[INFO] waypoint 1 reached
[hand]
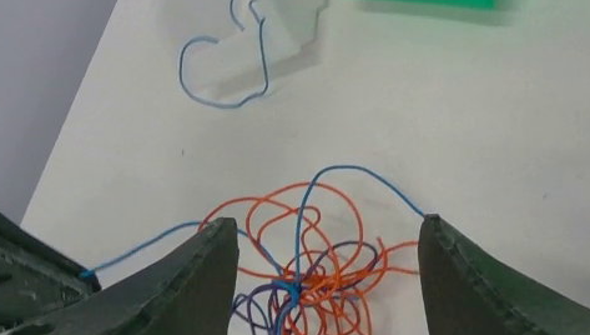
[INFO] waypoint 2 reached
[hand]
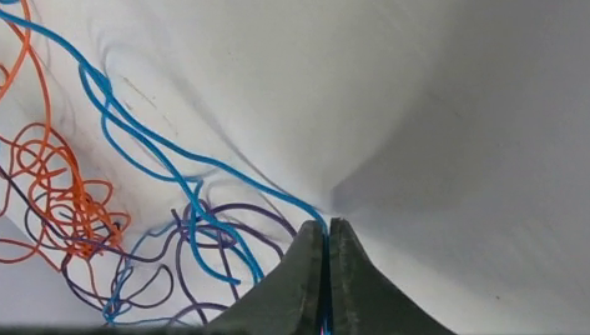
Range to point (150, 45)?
6.7 inches
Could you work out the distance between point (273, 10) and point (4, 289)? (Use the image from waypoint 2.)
29.6 inches
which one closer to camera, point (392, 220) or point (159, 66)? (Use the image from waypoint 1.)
point (392, 220)
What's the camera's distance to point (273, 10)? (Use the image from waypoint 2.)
4.7 inches
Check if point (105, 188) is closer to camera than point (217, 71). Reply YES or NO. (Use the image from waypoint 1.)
NO
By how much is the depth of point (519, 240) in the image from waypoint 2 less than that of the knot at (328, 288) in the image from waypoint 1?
8.1 inches
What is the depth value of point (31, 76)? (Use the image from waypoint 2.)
10.6 inches
